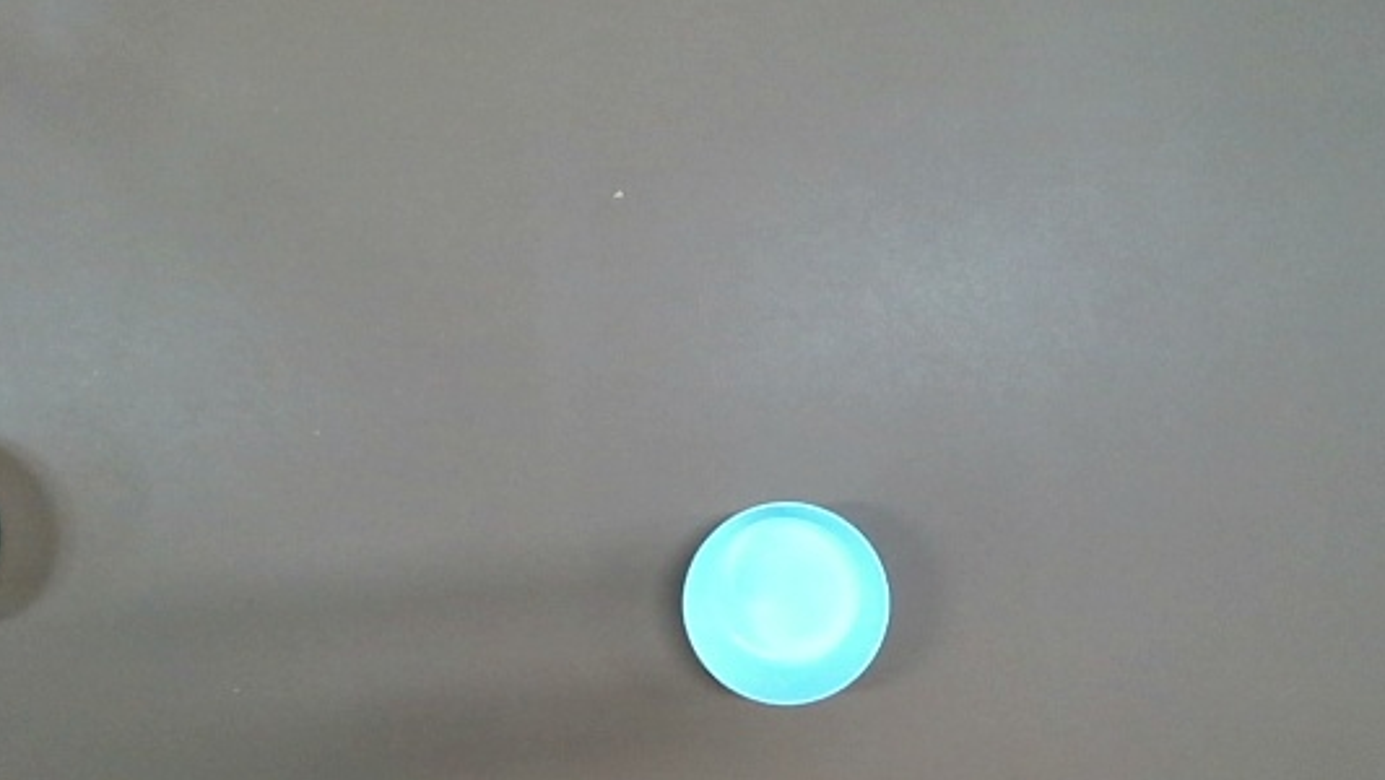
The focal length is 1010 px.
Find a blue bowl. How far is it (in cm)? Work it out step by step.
Pixel: (783, 586)
Endpoints: (684, 603), (889, 603)
Span in the image = 889 - 684 = 205 px
Real span ≈ 12.3 cm
Depth = focal length × real span / span in the image = 1010 × 12.3 / 205 = 60.6 cm
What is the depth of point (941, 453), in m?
0.616
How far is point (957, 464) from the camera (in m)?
0.616
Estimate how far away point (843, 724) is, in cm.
64.0
